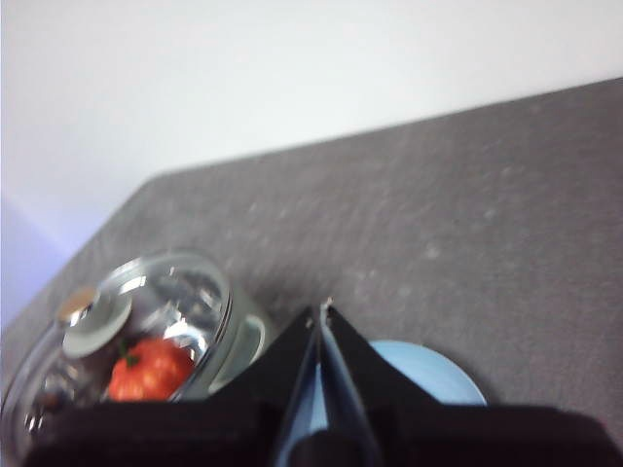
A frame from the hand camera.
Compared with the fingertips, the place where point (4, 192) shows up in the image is higher.
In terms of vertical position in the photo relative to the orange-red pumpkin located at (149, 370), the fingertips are further up.
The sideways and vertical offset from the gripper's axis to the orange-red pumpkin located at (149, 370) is 6.3 inches left and 7.8 inches down.
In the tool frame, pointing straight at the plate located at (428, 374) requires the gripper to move down.
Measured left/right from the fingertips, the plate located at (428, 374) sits 4.0 inches right.
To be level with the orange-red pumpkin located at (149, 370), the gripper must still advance 8.8 inches.
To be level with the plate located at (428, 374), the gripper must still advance 8.4 inches.
